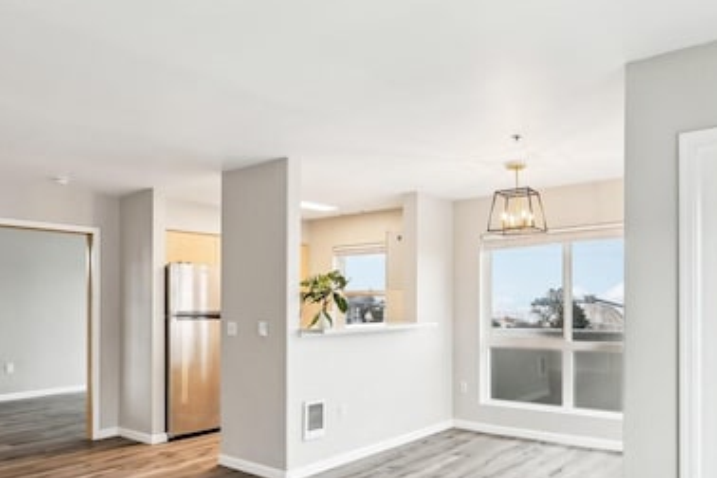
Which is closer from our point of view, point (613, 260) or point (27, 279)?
point (613, 260)

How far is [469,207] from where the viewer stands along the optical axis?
6.22 m

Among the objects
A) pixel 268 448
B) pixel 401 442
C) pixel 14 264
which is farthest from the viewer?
pixel 14 264

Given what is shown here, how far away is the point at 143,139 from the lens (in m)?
4.22

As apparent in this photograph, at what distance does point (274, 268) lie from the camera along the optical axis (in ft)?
15.2

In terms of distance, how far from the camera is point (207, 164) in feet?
16.0

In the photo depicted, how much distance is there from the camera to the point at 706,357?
2460 mm

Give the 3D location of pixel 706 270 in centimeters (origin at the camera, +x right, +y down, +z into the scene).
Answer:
(156, 14, 251)

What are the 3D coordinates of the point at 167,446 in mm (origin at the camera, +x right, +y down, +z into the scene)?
(-1802, 1992, 5587)

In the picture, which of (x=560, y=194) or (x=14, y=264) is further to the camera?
(x=14, y=264)

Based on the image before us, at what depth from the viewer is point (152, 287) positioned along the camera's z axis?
5941mm

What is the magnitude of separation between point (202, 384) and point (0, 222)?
232cm

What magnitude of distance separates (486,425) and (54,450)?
417cm

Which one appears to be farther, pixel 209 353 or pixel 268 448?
pixel 209 353

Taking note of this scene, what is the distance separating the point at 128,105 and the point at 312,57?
1276 millimetres

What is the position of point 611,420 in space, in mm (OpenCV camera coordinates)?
(2288, 1634, 4975)

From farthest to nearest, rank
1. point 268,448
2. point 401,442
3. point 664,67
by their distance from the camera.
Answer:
point 401,442 → point 268,448 → point 664,67

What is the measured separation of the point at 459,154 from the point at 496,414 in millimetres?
2837

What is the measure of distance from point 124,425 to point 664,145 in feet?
18.6

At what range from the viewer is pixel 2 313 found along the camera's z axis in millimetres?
8692

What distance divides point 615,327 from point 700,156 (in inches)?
118

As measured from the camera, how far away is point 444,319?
20.0 ft

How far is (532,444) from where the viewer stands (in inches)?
207
